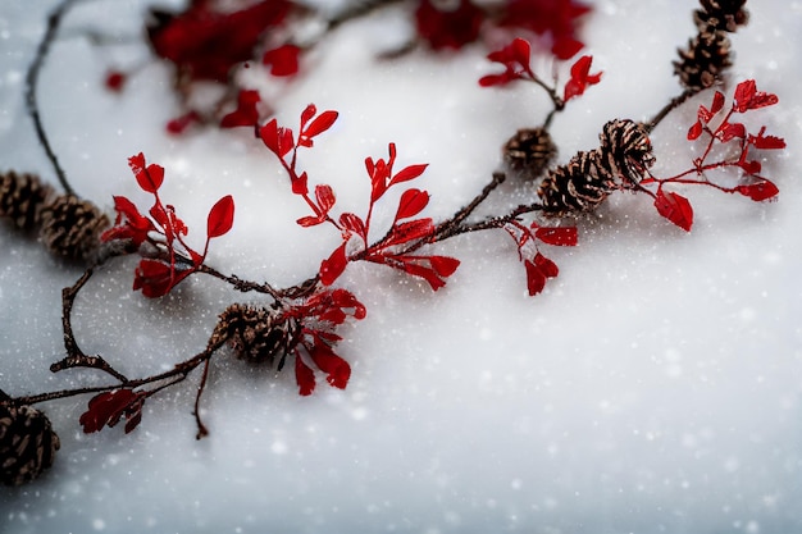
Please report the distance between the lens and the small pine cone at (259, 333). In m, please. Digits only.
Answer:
0.479
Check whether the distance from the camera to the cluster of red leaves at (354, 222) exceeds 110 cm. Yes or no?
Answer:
no
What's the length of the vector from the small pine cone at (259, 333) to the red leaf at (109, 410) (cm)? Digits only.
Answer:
6.1
